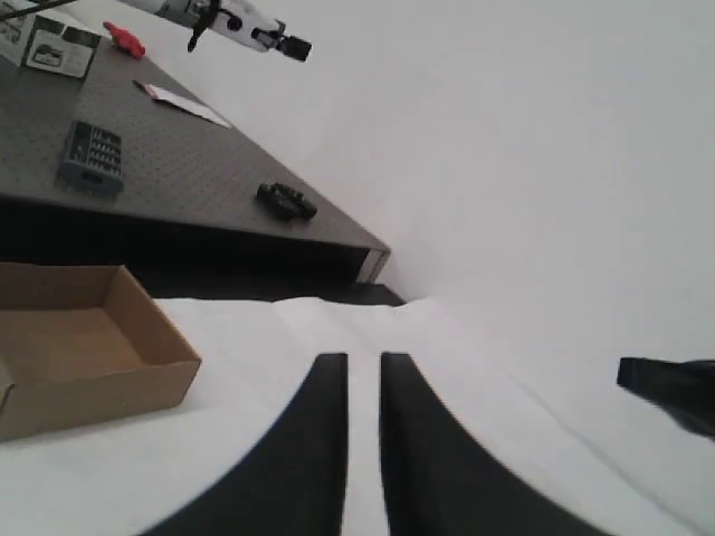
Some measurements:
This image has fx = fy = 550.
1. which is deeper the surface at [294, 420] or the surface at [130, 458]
The surface at [130, 458]
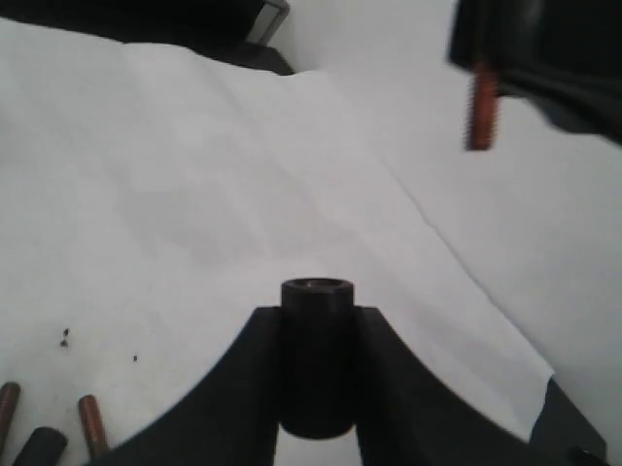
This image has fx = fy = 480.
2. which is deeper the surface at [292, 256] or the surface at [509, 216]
The surface at [509, 216]
